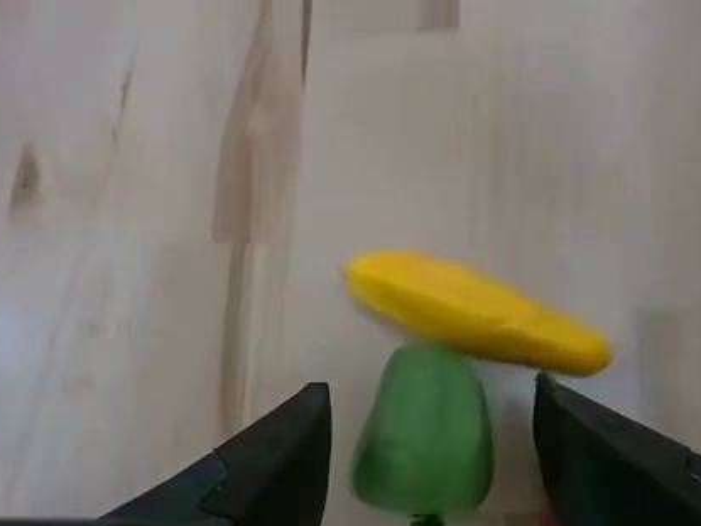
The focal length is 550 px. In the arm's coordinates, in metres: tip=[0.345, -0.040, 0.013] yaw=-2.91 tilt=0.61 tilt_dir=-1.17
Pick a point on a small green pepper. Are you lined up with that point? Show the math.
Small green pepper: pixel (421, 443)
Spot straight below the gripper: (435, 405)
Error right in the picture ≈ -0.003 m
Error up in the picture ≈ -0.008 m
Picture right, in the arm's axes = (cos(yaw), sin(yaw)) = (cos(-2.91), sin(-2.91)) = (-0.973, -0.230)
Picture up, in the arm's axes = (-sin(yaw), cos(yaw)) = (0.230, -0.973)
Move = error right * picture right + error up * picture up = -0.003 * (-0.973, -0.230) + (-0.008) * (0.230, -0.973) = (0.001, 0.008) m
New position = tip + move = (0.345, -0.040) + (0.001, 0.008) = (0.346, -0.032) m
Distance to move = sqrt(0.001^2 + 0.008^2) = 0.008 m
Lined up (within 0.02 m)? 0.008 < 0.02, so yes
